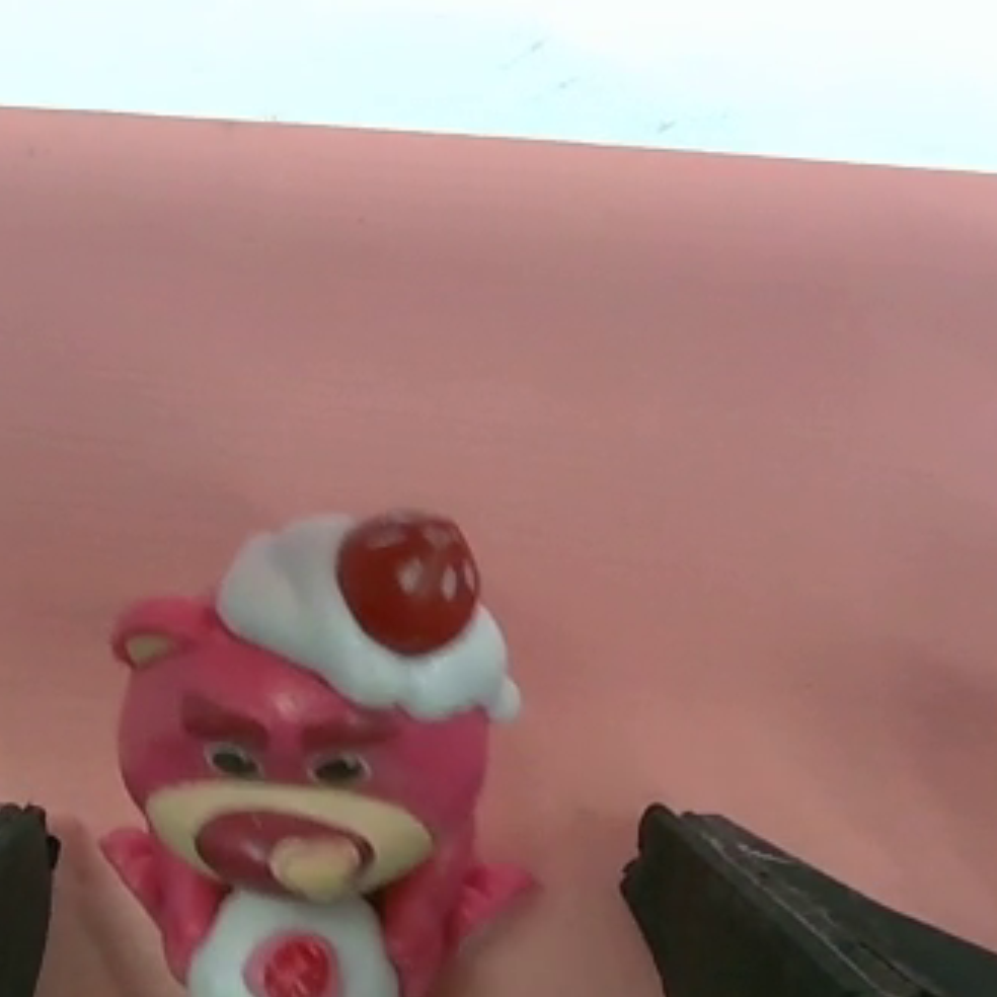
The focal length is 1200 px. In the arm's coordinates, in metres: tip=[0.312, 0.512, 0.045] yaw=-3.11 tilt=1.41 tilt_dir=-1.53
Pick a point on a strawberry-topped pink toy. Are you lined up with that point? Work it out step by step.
Strawberry-topped pink toy: at (311, 712)
Spot straight below the gripper: (332, 791)
Error right in the image ≈ -0.001 m
Error up in the image ≈ -0.012 m, after correcting for the viewing angle (in raw pixels, the point is above the landing spot)
Image right, in the arm's axes = (cos(yaw), sin(yaw)) = (cos(-3.11), sin(-3.11)) = (-1.000, -0.032)
Image up, in the arm's axes = (-sin(yaw), cos(yaw)) = (0.032, -1.000)
Move = error right × image right + error up × image up = -0.001 × (-1.000, -0.032) + (-0.012) × (0.032, -1.000) = (0.001, 0.012) m
Target = tip + move = (0.312, 0.512) + (0.001, 0.012) = (0.313, 0.524) m
Length of the move = √(0.001² + 0.012²) = 0.012 m
Lined up (within 0.02 m)? 0.012 < 0.02, so yes
